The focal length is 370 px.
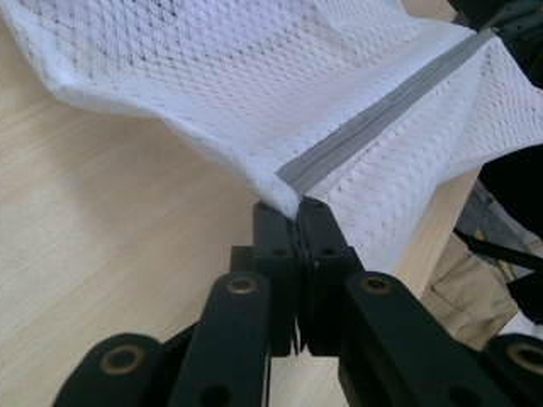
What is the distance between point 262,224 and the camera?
3.71 inches

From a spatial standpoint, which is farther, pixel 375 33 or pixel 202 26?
pixel 375 33

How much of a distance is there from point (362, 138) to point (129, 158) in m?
0.11

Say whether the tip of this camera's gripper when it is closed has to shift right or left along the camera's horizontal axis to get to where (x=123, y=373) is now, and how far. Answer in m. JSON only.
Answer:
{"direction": "left", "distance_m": 0.026}

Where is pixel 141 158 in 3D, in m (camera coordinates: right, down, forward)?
(-0.065, -0.022, 0.179)

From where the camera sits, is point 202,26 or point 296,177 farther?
point 202,26

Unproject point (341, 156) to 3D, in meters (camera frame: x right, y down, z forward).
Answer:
(0.028, -0.019, 0.149)

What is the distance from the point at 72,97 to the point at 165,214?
6.6 cm

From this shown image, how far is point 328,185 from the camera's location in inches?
5.39

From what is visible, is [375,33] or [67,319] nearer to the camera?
[67,319]

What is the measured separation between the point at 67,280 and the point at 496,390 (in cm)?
14.6

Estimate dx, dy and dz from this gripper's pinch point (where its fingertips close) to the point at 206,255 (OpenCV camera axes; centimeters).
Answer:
(-3.7, 1.9, 6.6)

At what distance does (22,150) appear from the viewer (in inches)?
5.95

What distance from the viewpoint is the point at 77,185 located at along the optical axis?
158mm

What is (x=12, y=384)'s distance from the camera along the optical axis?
0.12m

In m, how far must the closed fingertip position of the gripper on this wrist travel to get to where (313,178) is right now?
0.02

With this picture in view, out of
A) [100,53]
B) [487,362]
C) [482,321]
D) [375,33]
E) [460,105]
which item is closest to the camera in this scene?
[487,362]

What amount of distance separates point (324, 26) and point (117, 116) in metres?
0.17

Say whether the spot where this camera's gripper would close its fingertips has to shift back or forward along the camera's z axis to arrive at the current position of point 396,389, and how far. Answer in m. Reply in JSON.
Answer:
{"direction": "back", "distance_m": 0.061}

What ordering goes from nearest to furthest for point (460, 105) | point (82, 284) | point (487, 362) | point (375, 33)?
point (487, 362), point (82, 284), point (460, 105), point (375, 33)

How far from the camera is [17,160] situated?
14.9 centimetres

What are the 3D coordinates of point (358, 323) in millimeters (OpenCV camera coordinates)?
(15, 21, 65)

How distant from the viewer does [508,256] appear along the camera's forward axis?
1429 mm

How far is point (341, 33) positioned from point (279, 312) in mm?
248

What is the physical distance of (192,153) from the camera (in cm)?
19.6

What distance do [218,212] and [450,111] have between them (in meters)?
0.14

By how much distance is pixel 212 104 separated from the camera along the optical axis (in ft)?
0.67
